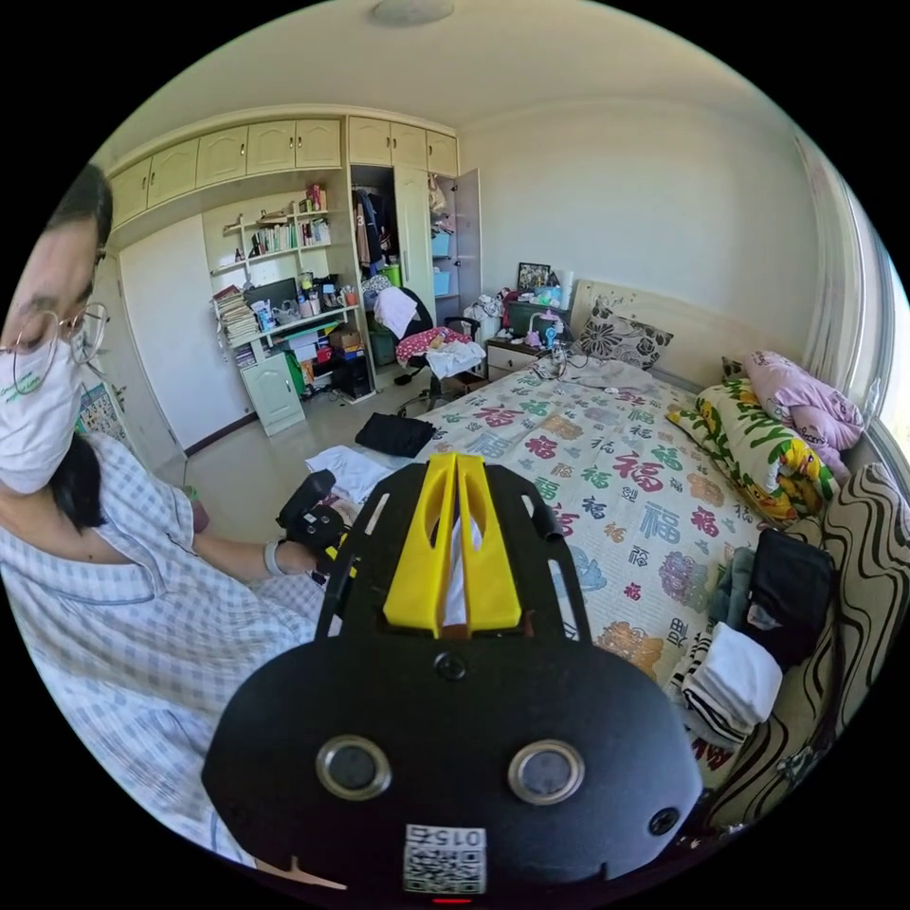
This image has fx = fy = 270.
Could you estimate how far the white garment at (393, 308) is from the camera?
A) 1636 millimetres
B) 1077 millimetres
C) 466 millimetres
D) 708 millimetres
A

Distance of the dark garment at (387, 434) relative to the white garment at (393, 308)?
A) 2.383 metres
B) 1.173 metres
B

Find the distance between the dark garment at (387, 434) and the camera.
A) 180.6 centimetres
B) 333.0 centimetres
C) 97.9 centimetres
C

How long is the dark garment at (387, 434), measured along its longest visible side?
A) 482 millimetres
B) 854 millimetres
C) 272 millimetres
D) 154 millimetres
C

